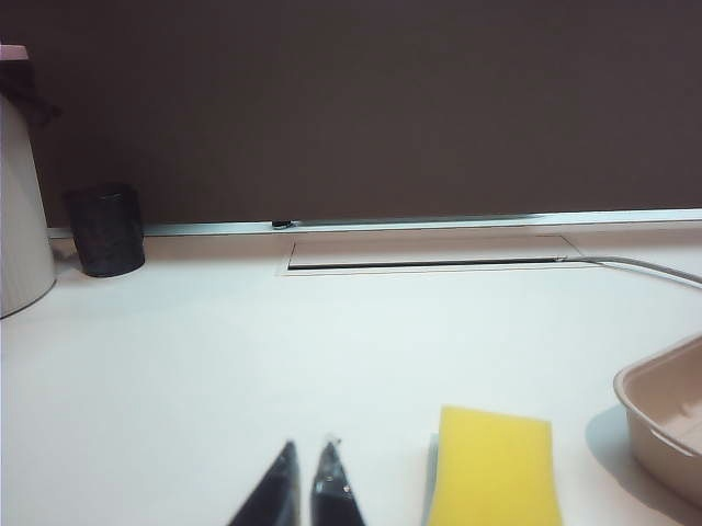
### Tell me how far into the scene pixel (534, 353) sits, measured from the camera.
Approx. 43.9 centimeters.

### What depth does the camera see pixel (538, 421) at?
Approx. 31.5 centimeters.

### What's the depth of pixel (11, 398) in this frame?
Approx. 39.6 centimeters.

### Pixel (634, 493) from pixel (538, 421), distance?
Approx. 6.8 centimeters.

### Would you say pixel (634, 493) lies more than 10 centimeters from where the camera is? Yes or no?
Yes.

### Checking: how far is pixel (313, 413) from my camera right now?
Approx. 37.2 centimeters.

